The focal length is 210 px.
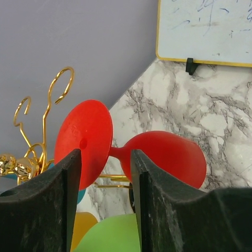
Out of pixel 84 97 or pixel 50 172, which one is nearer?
pixel 50 172

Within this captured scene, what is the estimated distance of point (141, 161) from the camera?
11.5cm

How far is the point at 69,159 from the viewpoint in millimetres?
117

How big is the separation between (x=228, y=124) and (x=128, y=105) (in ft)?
0.920

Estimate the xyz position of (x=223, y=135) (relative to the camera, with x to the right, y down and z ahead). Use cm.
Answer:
(18.4, 1.7, 40.0)

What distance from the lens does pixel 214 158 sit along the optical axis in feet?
1.303

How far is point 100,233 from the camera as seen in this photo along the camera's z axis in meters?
0.226

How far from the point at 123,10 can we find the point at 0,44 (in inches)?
11.71

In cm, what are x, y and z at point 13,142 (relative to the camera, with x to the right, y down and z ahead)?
(-36.3, 5.5, 64.7)

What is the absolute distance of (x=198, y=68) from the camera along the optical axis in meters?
0.485

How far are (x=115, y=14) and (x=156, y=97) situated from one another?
226 mm

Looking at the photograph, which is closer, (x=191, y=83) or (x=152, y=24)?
(x=191, y=83)

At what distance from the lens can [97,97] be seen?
64.5 centimetres

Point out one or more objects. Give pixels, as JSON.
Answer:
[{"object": "red glass", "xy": [167, 156]}]

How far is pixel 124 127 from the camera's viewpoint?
0.580 metres

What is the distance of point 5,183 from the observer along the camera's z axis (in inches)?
30.12

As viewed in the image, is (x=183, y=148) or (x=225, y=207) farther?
(x=183, y=148)

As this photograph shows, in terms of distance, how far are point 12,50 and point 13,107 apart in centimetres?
16.9
